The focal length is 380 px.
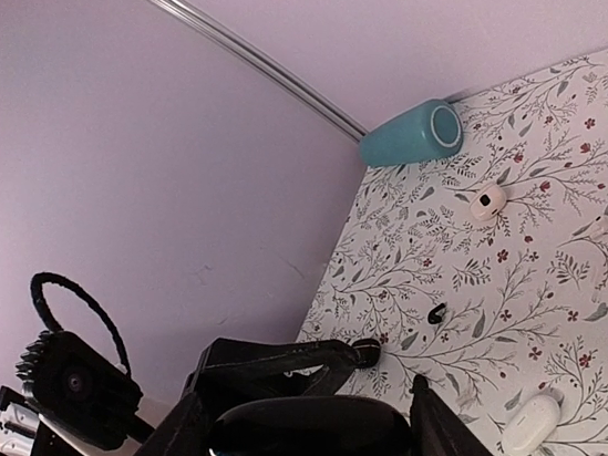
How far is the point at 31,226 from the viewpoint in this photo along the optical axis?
0.556 meters

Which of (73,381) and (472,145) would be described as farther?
(472,145)

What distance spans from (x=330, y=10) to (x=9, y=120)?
0.624 meters

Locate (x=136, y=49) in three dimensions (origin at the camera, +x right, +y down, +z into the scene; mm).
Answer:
(-341, -362, 659)

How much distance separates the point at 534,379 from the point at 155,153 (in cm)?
69.6

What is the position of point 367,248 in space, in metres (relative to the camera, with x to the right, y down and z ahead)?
(0.113, 0.037, 0.673)

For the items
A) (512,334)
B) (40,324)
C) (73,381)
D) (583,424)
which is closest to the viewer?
(73,381)

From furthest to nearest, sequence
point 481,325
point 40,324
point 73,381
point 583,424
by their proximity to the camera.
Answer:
point 40,324 > point 481,325 > point 583,424 > point 73,381

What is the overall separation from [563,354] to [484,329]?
0.107m

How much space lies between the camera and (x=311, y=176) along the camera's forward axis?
83.7 centimetres

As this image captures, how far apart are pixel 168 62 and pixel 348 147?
45.6 centimetres

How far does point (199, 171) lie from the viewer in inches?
28.22

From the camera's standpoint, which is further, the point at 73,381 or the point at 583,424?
the point at 583,424

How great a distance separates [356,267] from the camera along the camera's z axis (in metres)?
0.675

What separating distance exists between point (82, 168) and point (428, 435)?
705 millimetres

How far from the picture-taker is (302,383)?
18.6 cm

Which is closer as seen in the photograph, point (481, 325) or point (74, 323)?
point (481, 325)

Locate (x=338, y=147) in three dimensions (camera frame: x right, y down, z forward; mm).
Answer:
(81, -189, 876)

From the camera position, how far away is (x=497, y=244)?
17.14 inches

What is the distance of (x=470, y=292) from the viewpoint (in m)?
0.437

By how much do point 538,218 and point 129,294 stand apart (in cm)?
66.5

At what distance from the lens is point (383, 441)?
0.073 meters

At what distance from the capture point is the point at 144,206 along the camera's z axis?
0.663m
